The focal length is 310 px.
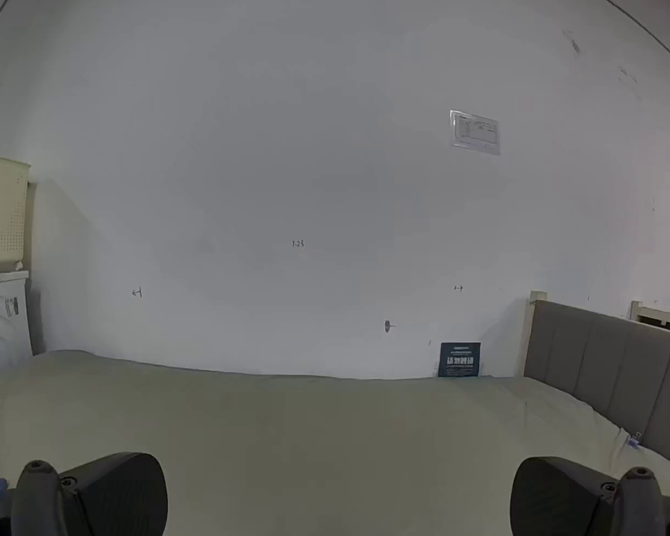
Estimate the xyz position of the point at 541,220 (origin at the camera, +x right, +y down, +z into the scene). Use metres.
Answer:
(0.874, -0.229, 1.128)

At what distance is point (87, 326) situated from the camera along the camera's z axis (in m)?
1.055

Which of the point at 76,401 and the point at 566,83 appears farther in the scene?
the point at 566,83

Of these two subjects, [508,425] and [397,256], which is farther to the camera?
[397,256]

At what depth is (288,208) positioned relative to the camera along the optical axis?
1087mm

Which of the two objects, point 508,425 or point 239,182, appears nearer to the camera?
point 508,425

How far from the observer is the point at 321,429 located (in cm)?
67.4

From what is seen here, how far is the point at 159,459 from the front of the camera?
0.468 meters

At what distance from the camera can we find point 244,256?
1.083 metres

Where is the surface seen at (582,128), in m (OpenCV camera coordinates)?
(1.204, -0.736, 1.122)

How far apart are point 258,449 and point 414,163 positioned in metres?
1.048

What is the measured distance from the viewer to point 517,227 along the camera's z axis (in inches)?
44.31

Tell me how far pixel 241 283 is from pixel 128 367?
54.7 centimetres

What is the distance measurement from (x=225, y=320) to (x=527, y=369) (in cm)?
117.9

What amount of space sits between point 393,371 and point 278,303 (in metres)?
0.500

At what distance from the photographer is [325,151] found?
1088mm

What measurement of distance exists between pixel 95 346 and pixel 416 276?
4.501ft

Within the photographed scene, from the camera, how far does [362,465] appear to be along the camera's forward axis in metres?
0.527

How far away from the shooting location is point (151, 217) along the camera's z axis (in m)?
1.065

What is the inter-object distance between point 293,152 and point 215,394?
85.7 centimetres

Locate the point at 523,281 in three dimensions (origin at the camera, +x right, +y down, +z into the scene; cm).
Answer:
(77.5, 3.6, 112.8)
